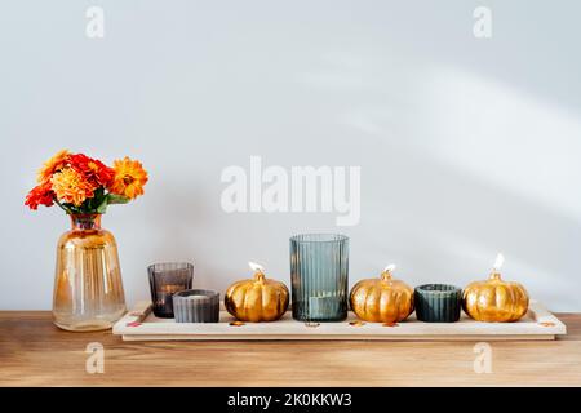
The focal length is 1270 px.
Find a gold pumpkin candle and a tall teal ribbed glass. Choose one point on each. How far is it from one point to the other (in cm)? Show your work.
Gold pumpkin candle: at (495, 298), depth ≈ 163.1 cm
Tall teal ribbed glass: at (319, 276), depth ≈ 165.7 cm
Offset in the image plane ≈ 22.6 cm
Depth offset = 165.7 - 163.1 = 2.6 cm
Straight-line distance = sqrt(offset in the image plane^2 + depth offset^2) = sqrt(22.6^2 + 2.6^2) = 22.7 cm
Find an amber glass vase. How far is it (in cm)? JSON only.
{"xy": [87, 278], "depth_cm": 168.6}
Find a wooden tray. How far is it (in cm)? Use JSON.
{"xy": [291, 328], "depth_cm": 162.0}
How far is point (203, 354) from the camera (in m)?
1.570
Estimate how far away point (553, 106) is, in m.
1.765
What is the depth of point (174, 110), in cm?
178.4
